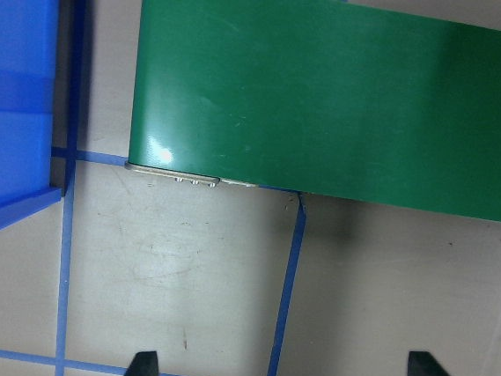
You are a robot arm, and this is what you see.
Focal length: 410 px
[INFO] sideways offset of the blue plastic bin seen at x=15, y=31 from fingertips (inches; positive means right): -7.8
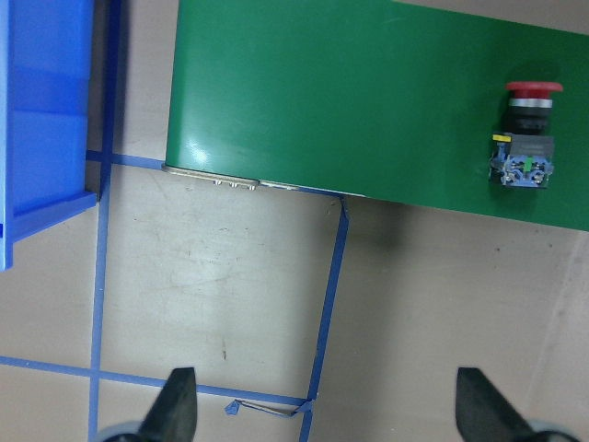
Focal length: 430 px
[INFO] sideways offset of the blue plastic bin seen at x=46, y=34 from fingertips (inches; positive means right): -7.8
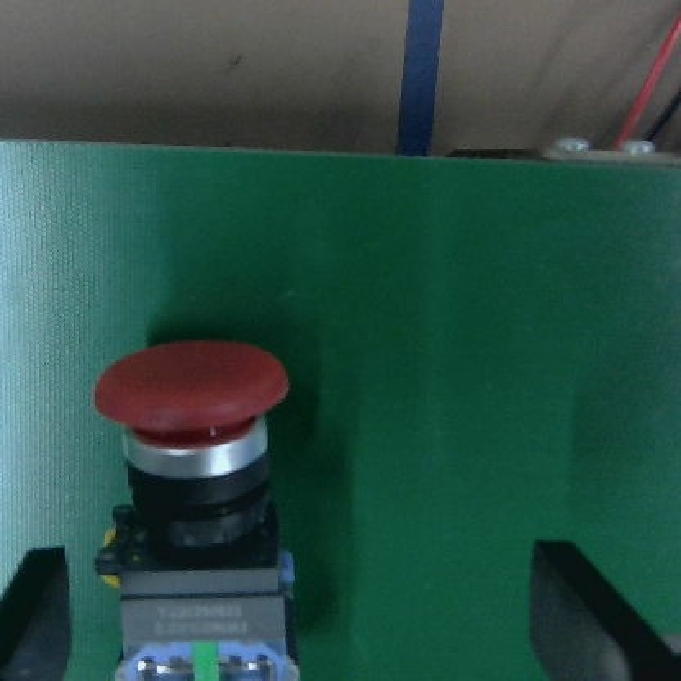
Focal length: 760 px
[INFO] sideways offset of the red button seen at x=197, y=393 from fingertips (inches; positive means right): -0.8
